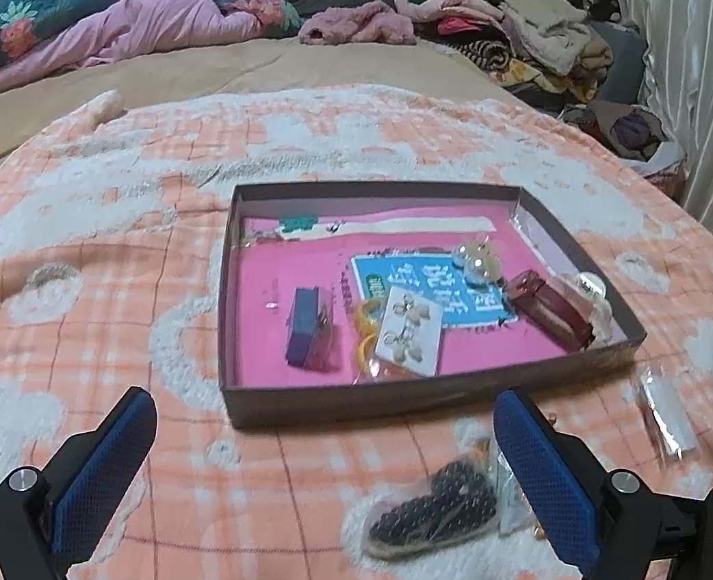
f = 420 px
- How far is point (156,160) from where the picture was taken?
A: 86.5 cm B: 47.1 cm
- B
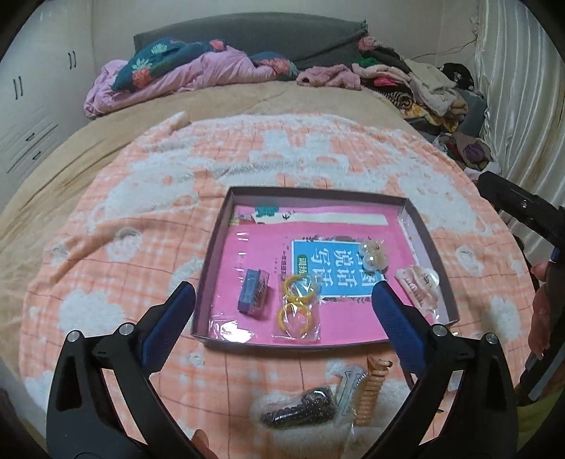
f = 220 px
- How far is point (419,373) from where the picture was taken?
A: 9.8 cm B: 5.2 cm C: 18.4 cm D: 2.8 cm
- B
